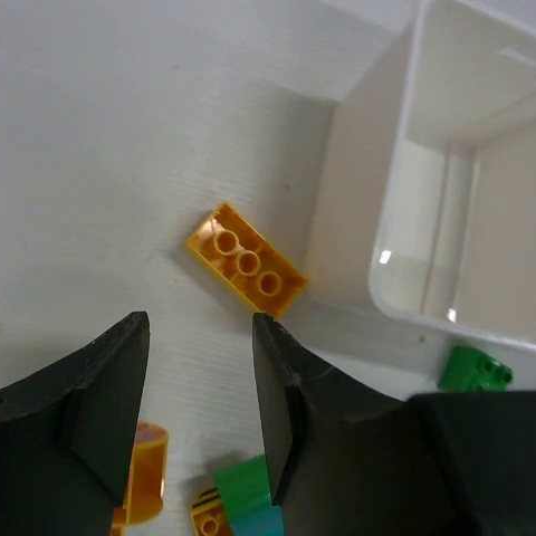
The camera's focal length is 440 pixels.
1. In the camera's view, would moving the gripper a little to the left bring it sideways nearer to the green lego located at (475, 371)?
No
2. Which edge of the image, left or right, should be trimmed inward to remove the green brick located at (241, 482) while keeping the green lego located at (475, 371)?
Left
